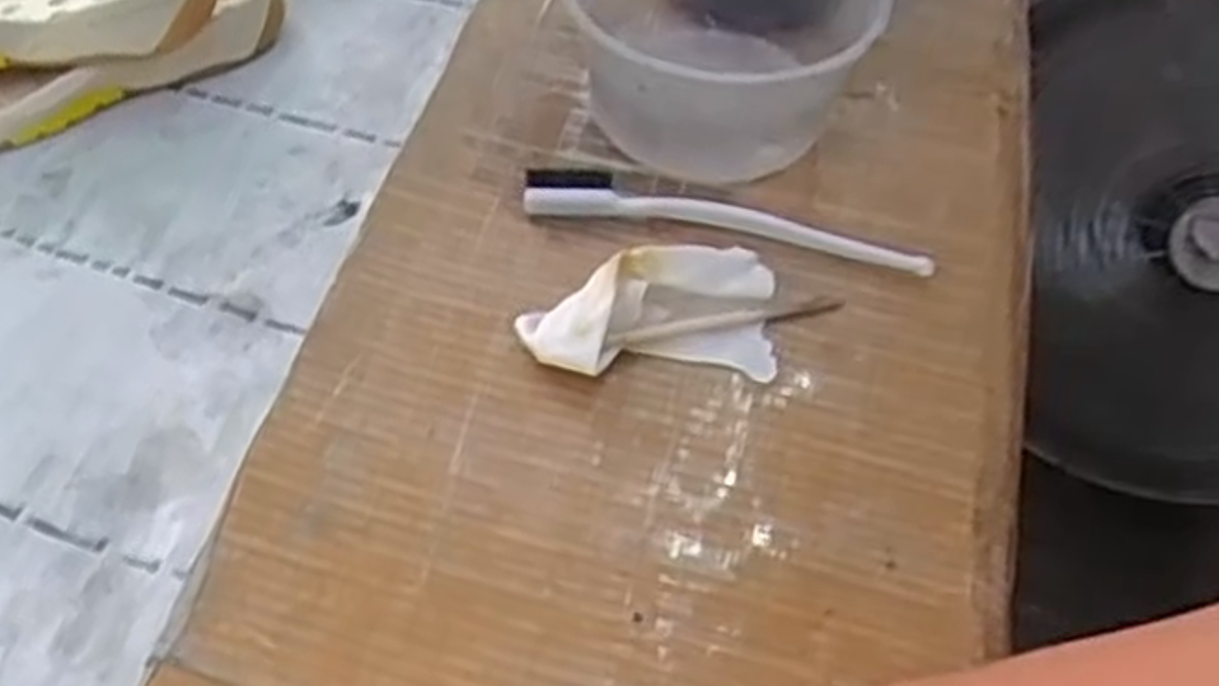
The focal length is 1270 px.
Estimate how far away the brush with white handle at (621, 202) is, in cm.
54.8
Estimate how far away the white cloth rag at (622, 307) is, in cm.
50.2
